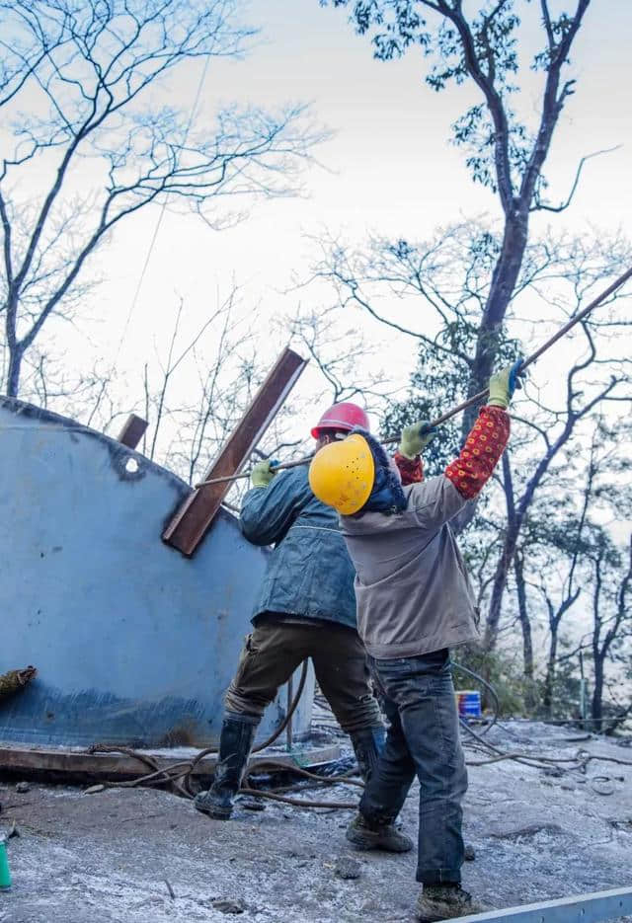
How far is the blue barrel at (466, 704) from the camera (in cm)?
787.5
